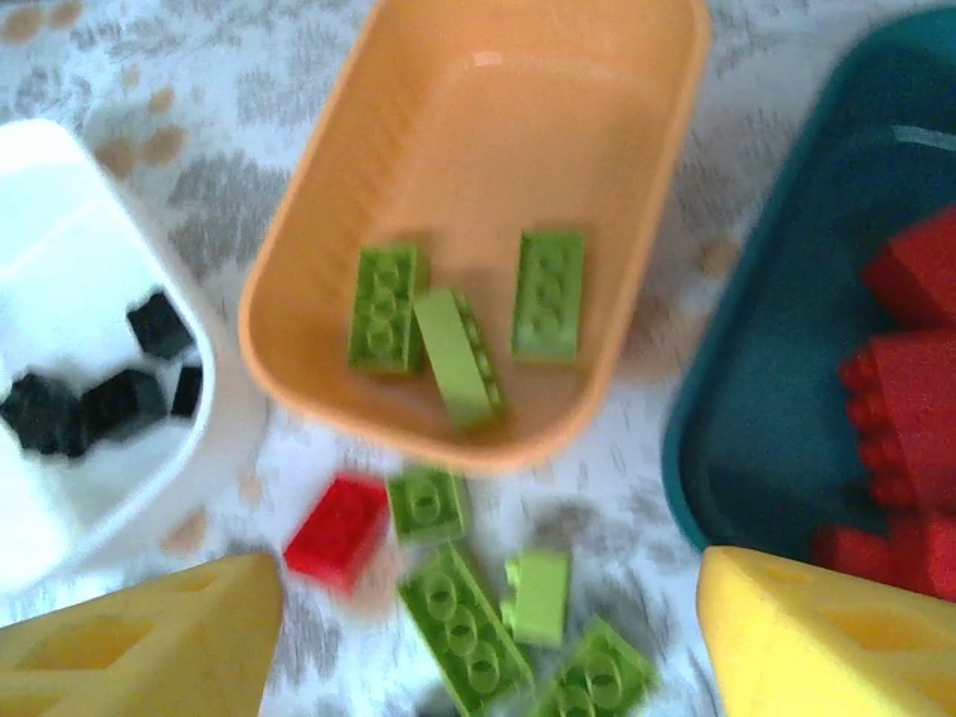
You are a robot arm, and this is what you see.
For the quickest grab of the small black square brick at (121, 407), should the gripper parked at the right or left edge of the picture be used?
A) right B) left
B
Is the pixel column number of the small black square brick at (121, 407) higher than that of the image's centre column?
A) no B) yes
A
